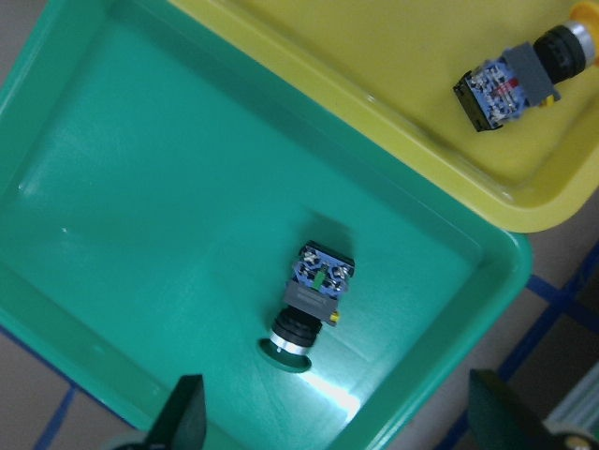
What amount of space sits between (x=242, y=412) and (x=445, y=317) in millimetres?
155

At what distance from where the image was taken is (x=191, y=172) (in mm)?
291

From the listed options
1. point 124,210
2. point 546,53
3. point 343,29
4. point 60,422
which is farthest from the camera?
point 60,422

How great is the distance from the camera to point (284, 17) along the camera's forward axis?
273 millimetres

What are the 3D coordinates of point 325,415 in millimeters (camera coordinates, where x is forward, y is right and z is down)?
(301, 16, 132)

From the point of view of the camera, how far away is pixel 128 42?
0.285 m

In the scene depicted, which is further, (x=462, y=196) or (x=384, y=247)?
(x=384, y=247)

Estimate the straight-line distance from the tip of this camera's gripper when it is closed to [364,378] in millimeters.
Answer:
146

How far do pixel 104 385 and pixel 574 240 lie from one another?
32.0cm

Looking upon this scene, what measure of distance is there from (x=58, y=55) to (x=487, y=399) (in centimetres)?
30.3

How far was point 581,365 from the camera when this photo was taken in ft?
0.917

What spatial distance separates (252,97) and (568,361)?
0.874 ft

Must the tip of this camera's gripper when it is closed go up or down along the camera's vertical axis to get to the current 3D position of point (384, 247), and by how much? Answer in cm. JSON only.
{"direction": "up", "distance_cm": 4.3}

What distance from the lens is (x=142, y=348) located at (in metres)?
0.309

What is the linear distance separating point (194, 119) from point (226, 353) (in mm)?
161

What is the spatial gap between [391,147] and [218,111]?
116 mm

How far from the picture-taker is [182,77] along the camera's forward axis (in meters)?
0.285

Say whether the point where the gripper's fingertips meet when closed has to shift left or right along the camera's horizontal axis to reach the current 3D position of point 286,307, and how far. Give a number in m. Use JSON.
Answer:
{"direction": "left", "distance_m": 0.021}

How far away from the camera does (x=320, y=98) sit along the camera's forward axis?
0.248 metres

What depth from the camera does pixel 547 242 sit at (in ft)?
0.899

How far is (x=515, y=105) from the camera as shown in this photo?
0.237m

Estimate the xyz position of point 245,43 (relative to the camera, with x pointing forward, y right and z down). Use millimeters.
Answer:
(249, -32, -104)

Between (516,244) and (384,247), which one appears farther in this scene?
(384,247)

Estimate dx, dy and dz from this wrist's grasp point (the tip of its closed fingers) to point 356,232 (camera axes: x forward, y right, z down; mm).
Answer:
(124, 24, -53)

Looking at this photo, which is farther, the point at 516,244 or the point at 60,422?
the point at 60,422

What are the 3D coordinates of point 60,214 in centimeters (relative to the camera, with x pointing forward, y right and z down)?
(30.5, -16.9, -0.8)

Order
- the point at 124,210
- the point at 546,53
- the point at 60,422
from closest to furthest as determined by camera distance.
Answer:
1. the point at 546,53
2. the point at 124,210
3. the point at 60,422
